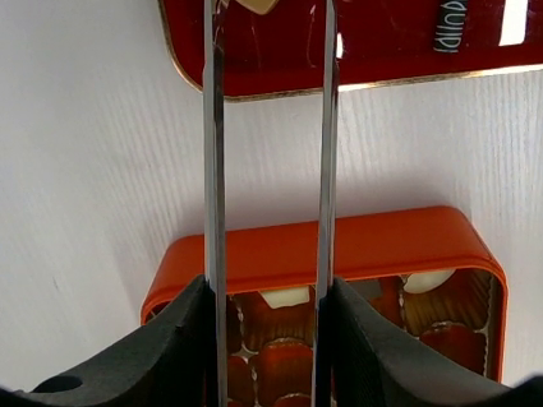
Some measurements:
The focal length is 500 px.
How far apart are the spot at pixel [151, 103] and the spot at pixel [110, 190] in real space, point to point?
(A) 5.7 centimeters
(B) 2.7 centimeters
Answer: A
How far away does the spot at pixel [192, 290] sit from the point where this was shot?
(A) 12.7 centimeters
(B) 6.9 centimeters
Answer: A
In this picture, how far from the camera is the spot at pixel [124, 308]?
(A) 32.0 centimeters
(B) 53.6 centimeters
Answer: A
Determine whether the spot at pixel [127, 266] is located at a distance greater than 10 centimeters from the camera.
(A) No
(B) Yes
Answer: B
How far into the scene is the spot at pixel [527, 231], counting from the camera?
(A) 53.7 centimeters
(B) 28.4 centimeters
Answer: B
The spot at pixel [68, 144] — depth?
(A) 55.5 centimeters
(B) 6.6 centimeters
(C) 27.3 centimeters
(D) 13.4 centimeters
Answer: C
